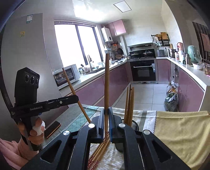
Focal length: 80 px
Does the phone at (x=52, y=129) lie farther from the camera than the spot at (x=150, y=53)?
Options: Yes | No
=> No
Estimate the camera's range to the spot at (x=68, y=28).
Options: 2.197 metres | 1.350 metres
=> 1.350 metres
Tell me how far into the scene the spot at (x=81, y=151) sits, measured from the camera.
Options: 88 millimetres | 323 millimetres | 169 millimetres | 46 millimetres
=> 46 millimetres
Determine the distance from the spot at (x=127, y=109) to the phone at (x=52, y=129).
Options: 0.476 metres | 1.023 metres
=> 0.476 metres
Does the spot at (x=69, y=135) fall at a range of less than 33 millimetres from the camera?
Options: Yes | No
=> No
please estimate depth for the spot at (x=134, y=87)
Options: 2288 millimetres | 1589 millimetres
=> 2288 millimetres
